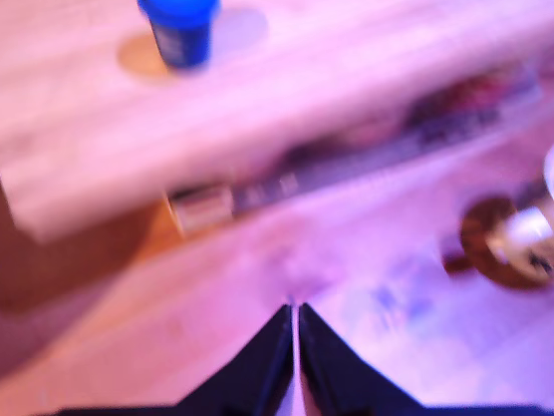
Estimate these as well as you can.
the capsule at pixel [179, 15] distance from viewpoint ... 199 millimeters
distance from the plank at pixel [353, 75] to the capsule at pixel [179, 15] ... 94 millimeters
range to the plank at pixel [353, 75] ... 242 millimeters
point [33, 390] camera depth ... 290 millimeters
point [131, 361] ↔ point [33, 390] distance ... 62 millimeters
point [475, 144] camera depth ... 404 millimeters
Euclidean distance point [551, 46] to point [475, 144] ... 112 millimeters
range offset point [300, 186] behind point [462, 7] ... 74 millimeters
